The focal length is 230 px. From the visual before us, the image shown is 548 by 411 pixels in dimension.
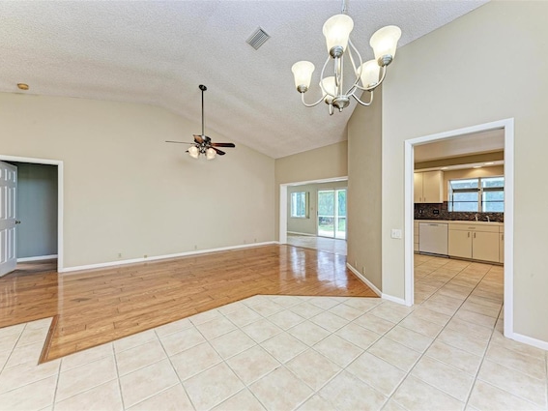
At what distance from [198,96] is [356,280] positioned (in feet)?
16.0

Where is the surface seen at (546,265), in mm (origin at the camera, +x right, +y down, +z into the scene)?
(2496, 550, 2096)

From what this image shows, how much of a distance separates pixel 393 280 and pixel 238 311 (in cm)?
212

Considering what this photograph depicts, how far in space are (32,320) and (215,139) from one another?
5.14 metres

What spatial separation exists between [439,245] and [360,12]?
5.53 metres

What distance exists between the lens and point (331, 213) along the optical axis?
955 cm

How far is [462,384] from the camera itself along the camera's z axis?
66.1 inches

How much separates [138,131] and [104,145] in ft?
2.51

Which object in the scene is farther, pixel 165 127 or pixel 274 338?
pixel 165 127

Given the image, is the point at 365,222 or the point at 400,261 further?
the point at 365,222

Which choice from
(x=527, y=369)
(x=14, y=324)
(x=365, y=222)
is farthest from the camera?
(x=365, y=222)

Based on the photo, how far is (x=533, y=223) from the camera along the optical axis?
2153 mm

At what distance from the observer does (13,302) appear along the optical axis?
124 inches

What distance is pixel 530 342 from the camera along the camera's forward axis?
2158 mm

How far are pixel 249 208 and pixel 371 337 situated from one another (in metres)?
5.46

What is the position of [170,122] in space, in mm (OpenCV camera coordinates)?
(-2593, -2080, 5761)

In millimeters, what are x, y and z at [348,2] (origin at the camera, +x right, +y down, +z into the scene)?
(784, -2137, 2418)

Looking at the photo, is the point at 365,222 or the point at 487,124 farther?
the point at 365,222

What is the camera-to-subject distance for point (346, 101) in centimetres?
202

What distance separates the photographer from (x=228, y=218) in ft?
22.4

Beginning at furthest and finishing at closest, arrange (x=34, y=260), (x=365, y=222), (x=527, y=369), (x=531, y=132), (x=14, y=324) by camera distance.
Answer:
1. (x=34, y=260)
2. (x=365, y=222)
3. (x=14, y=324)
4. (x=531, y=132)
5. (x=527, y=369)

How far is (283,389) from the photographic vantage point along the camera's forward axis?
5.41 feet

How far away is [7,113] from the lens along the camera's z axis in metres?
4.06
